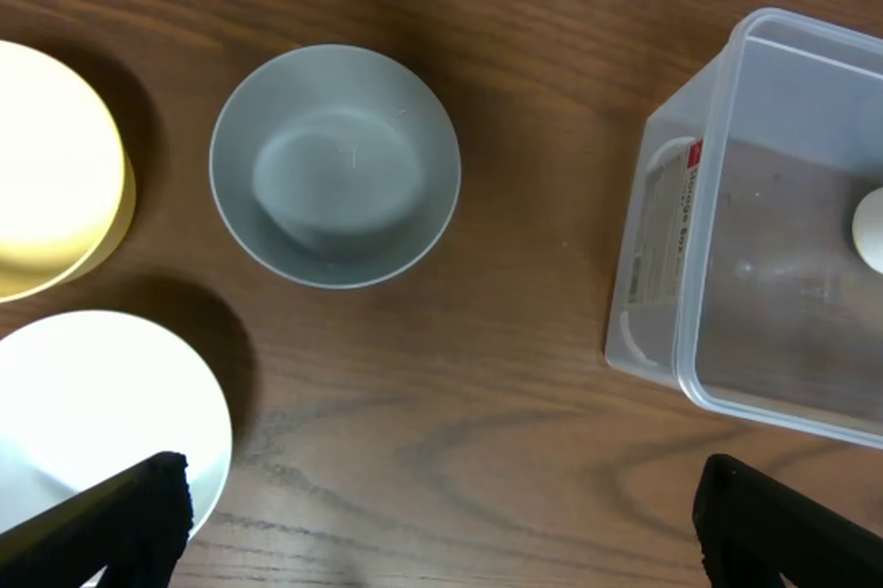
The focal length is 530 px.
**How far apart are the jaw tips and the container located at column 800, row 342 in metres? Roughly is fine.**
The container located at column 800, row 342 is located 0.34 m from the end effector's fingertips.

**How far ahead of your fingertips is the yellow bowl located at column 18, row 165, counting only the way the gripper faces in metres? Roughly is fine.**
Along the gripper's pointing direction, the yellow bowl located at column 18, row 165 lies ahead of the fingertips by 0.20 m.

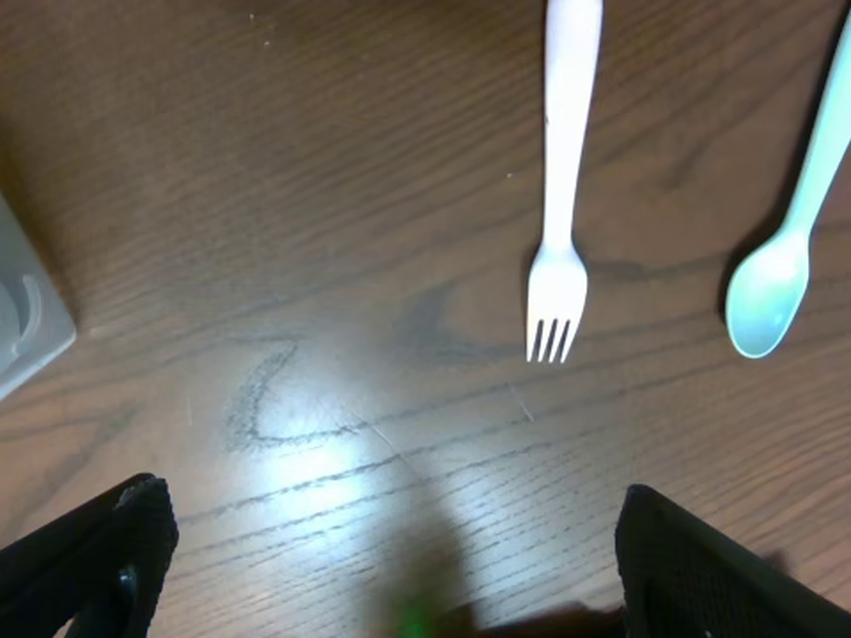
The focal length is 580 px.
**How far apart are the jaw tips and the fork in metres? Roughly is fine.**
The fork is located 0.18 m from the end effector's fingertips.

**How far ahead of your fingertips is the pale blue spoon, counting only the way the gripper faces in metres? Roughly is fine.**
Along the gripper's pointing direction, the pale blue spoon lies ahead of the fingertips by 0.16 m.

